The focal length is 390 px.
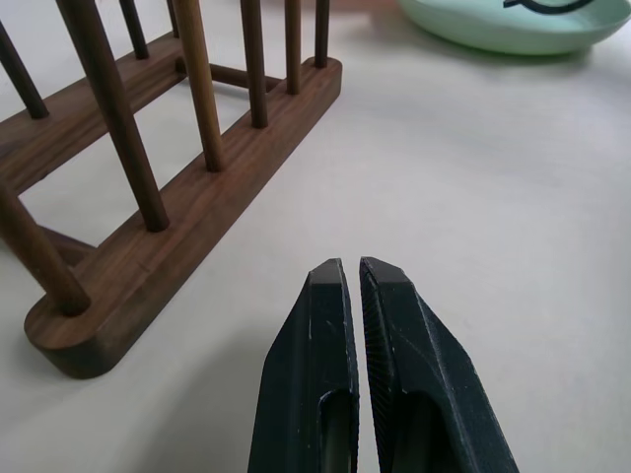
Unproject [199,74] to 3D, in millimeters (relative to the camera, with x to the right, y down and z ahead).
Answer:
(-46, -64, 151)

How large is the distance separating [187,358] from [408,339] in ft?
0.294

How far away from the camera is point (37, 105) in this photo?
195 mm

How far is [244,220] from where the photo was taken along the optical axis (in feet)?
0.582

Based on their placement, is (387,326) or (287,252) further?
(287,252)

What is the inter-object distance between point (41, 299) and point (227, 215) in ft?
0.240

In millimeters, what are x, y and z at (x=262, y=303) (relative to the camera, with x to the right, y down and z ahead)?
(-20, 24, 147)

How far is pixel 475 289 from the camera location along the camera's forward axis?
0.502 ft

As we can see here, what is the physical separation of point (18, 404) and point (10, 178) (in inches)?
4.33

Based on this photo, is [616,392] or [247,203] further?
[247,203]

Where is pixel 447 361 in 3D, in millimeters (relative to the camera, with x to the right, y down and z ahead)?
(22, 21, 65)

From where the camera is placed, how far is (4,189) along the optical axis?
90 millimetres

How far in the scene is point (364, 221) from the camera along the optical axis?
0.178 m

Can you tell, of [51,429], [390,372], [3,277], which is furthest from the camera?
[3,277]

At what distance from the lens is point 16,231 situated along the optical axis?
0.095 m

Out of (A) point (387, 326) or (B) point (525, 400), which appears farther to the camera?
(B) point (525, 400)

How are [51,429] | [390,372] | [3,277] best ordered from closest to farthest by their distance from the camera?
[390,372]
[51,429]
[3,277]

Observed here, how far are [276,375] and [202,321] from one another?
8.4 cm

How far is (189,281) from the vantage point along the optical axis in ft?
0.503

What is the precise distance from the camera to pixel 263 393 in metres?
0.063

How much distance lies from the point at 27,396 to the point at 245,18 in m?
0.164

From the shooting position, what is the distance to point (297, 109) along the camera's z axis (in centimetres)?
21.2

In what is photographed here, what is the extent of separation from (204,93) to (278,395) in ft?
0.433
